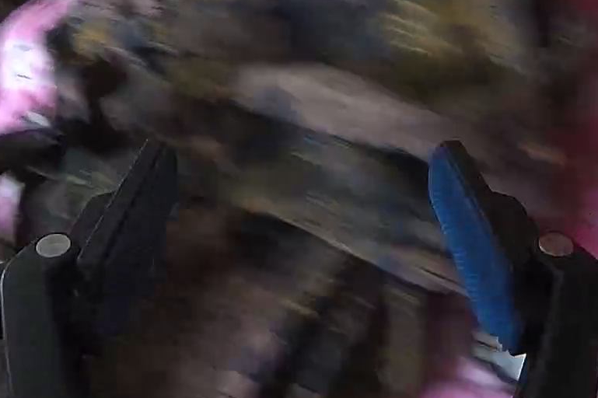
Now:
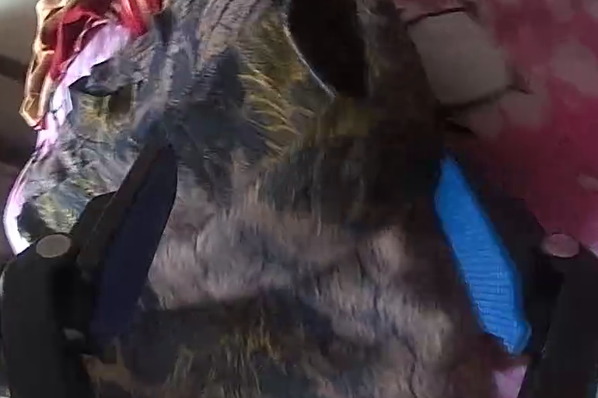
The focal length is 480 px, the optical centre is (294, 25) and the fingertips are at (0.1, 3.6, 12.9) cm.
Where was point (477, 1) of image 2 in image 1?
[569, 28]
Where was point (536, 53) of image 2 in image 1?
[594, 77]
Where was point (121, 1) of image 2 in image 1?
out of view
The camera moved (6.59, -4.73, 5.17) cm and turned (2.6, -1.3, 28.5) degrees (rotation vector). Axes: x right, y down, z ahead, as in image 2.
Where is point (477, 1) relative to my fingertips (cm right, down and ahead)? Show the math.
Same point in image 1: (569, 28)
Lens distortion: too large to triangulate
Estimated depth ≈ 15.9 cm
Right of the camera ≈ 6.4 cm
Down from the camera ≈ -0.8 cm
From the fingertips = (right, down, depth) - fingertips = (6.4, -0.8, 15.9) - (0.1, 3.6, 12.9) = (6.3, -4.4, 3.0) cm
Between the fingers? no
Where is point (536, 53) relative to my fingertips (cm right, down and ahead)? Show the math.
Same point in image 1: (594, 77)
Lens distortion: too large to triangulate
Estimated depth ≈ 14.1 cm
Right of the camera ≈ 7.8 cm
Down from the camera ≈ 0.9 cm
From the fingertips = (right, down, depth) - fingertips = (7.8, 0.9, 14.1) - (0.1, 3.6, 12.9) = (7.7, -2.7, 1.2) cm
Between the fingers? no
